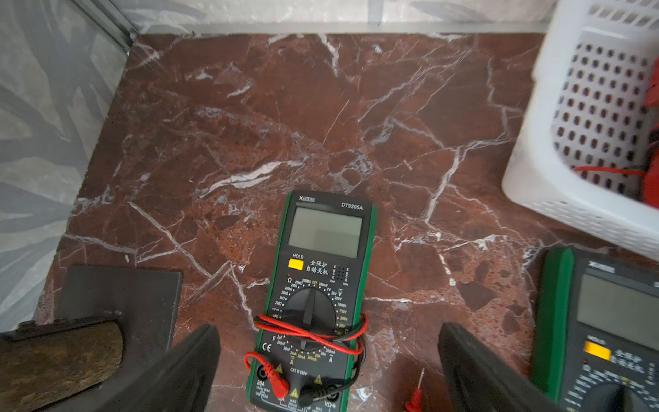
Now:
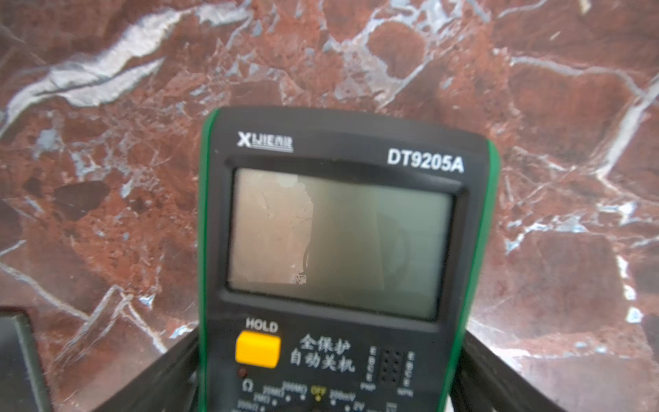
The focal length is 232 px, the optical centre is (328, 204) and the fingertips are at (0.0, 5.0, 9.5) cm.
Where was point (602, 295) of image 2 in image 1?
[436, 272]
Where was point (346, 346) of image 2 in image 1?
[325, 264]
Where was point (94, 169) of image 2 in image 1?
[235, 210]
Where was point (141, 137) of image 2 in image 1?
[257, 200]
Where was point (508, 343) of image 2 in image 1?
[401, 295]
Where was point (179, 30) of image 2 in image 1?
[279, 167]
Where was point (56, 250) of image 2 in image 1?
[208, 243]
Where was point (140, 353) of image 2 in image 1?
[230, 296]
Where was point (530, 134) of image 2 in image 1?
[398, 206]
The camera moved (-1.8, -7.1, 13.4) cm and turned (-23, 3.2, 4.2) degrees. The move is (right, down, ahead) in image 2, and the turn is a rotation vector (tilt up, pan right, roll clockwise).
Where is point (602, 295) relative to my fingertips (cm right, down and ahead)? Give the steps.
In image 1: (436, 272)
Lens distortion: small
With the camera's turn undone = (436, 272) rotated by (23, -3.2, -4.2) degrees = (419, 169)
Disparity in x = 419 − 602 = -183 px
Pixels from centre = 419 − 328 = 91 px
Depth = (focal length × move right − pixels from centre × move ahead) ÷ disparity = (232 × (-1.8) − 91 × 13.4) ÷ (-183) = (-417.6 − 1219.4) ÷ (-183) = -1637 ÷ (-183) = 8.9 cm
Right of the camera ≈ 10.6 cm
Down from the camera ≈ 3.3 cm
From the fingertips = (right, down, depth) − fingertips = (10.6, 3.3, 8.9) − (0.0, 5.0, 9.5) = (10.6, -1.7, -0.6) cm
If I closed now, would that point be between the fingertips? no
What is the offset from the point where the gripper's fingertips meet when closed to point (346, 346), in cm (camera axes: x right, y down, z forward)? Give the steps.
In image 1: (325, 264)
Lens distortion: small
With the camera's turn undone = (325, 264) rotated by (23, -3.2, -4.2) degrees = (313, 170)
Disparity in y = 170 − 346 = -176 px
Pixels from centre = 170 − 204 = -34 px
Depth = (focal length × move down − pixels from centre × move ahead) ÷ disparity = (232 × (-7.1) − (-34) × 13.4) ÷ (-176) = (-1647.2 − (-455.6)) ÷ (-176) = -1191.6 ÷ (-176) = 6.8 cm
Right of the camera ≈ 0.5 cm
Down from the camera ≈ 3.9 cm
From the fingertips = (right, down, depth) − fingertips = (0.5, 3.9, 6.8) − (0.0, 5.0, 9.5) = (0.5, -1.1, -2.7) cm
If I closed now, would that point be between the fingertips? no
